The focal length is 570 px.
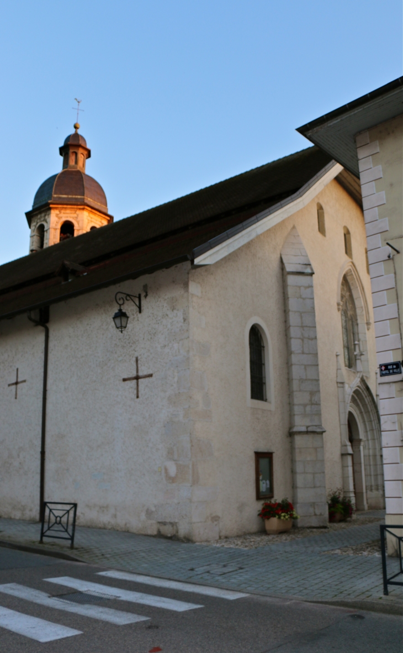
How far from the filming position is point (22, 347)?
13.7 metres

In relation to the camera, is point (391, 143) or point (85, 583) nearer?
point (85, 583)

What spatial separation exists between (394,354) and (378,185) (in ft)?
8.87

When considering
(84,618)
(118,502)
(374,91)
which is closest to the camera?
(84,618)

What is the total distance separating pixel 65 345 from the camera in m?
12.5

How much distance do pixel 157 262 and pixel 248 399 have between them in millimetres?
3309

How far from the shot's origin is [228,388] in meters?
10.9

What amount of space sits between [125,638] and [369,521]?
1030 cm

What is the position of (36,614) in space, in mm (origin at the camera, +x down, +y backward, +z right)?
(2598, -5168, -1495)

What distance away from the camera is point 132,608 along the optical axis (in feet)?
17.8

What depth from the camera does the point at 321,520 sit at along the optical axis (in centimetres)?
1227

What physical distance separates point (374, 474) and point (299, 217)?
25.7 ft

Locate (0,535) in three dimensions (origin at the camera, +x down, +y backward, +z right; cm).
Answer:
(371, -1019, -358)

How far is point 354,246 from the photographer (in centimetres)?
1855

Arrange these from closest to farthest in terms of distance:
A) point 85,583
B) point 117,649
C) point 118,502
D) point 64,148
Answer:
point 117,649 → point 85,583 → point 118,502 → point 64,148

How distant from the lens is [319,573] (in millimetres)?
7094

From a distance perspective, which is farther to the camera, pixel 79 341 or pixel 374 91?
pixel 79 341

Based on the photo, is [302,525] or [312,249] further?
[312,249]

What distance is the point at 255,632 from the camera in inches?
184

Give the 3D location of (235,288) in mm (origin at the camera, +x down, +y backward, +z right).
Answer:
(-783, -11664, 693)

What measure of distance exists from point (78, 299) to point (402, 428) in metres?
7.27

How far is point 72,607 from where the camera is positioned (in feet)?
17.8

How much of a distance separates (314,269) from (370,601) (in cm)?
1073
